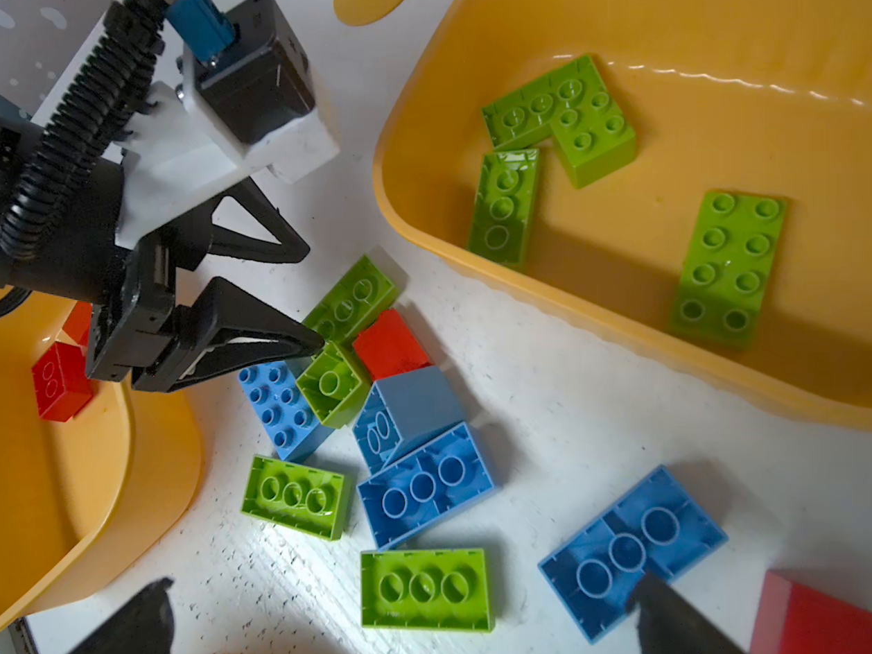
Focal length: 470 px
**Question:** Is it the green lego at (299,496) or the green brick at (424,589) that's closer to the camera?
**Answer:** The green brick.

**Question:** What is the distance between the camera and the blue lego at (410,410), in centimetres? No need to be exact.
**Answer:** 22 cm.

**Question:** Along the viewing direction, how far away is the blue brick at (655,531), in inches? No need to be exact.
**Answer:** 7 in.

